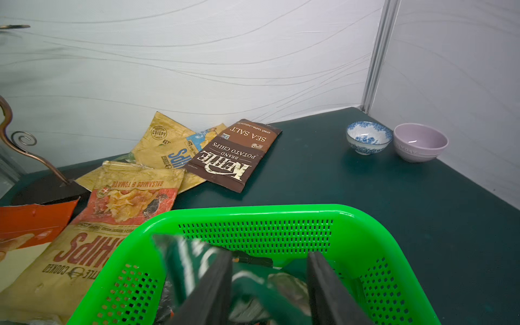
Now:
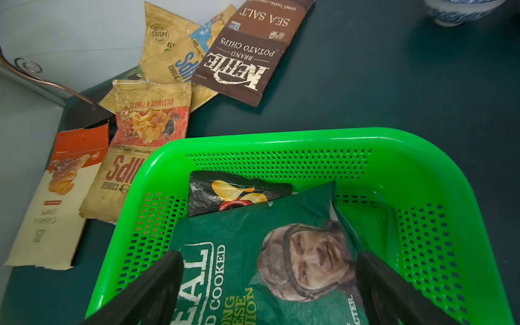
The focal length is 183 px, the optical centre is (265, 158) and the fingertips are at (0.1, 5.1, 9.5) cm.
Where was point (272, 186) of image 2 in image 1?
[255, 258]
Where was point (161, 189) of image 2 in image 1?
[139, 262]
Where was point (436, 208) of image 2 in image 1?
[382, 261]
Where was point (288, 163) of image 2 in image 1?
[267, 234]
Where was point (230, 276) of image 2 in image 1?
out of view
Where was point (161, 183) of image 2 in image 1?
[143, 255]
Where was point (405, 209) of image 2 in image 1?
[364, 272]
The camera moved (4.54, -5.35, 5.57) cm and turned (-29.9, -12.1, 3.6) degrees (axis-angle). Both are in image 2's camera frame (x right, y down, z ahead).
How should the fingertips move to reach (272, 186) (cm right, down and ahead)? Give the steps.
Match in image 1: (255, 258)
Lens distortion: small, but non-square pixels can throw off triangulation
Depth ≈ 27.7 cm
Right of the camera ≈ 1.0 cm
Down from the camera ≈ 4.0 cm
Offset = (right, down, depth) − fingertips = (1.0, 4.0, 27.7) − (0.1, 5.1, 9.5) = (0.9, -1.1, 18.2) cm
Would the fingertips close on that exact spot? no
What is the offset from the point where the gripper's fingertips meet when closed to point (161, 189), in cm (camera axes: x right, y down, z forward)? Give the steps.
Match in image 1: (139, 262)
Lens distortion: small
Corrected for the turn = (139, 262) rotated by (29.9, 12.1, -3.6) degrees = (204, 157)
Parallax in x = 204 − 161 = 43 px
Pixels from centre = 204 − 265 = -61 px
Depth = (focal length × move right − pixels from centre × move ahead) / parallax = (183 × 4.54 − (-61) × 5.57) / 43 = (830.82 − (-339.77)) / 43 = 1170.59 / 43 = 27.2 cm
Right of the camera ≈ -15.7 cm
Down from the camera ≈ 4.4 cm
Offset = (right, down, depth) − fingertips = (-15.7, 4.4, 27.2) − (0.1, 5.1, 9.5) = (-15.8, -0.7, 17.7) cm
Would the fingertips close on that exact spot? no
